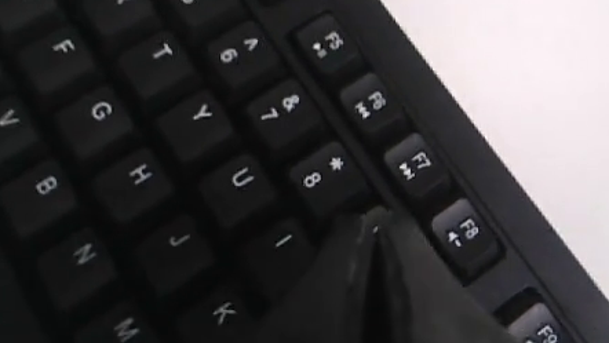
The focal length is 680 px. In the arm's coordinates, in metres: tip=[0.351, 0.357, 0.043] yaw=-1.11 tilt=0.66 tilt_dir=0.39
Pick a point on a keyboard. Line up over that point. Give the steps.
Keyboard: pixel (91, 55)
Where the gripper would land: (360, 305)
Gap right in the picture ~ -0.067 m
Gap up in the picture ~ 0.058 m
Picture right, in the arm's axes = (cos(yaw), sin(yaw)) = (cos(-1.11), sin(-1.11)) = (0.445, -0.896)
Picture up, in the arm's axes = (-sin(yaw), cos(yaw)) = (0.896, 0.445)
Move = gap right * picture right + gap up * picture up = -0.067 * (0.445, -0.896) + 0.058 * (0.896, 0.445) = (0.022, 0.086) m
Goal = tip + move = (0.351, 0.357) + (0.022, 0.086) = (0.373, 0.443) m
Distance to move = sqrt(0.022**2 + 0.086**2) = 0.089 m
Lined up before moving (within 0.02 m)? 0.089 >= 0.02, so no
